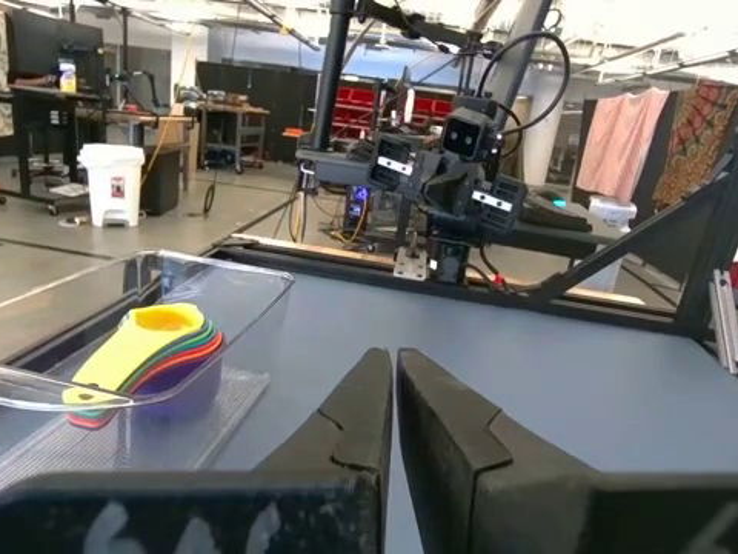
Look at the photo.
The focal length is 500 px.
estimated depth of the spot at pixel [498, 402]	0.49m
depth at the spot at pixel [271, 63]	5.27m
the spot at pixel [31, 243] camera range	3.29m
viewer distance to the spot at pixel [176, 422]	0.27m
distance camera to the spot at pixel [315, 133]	1.27m
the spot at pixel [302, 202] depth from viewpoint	1.40m
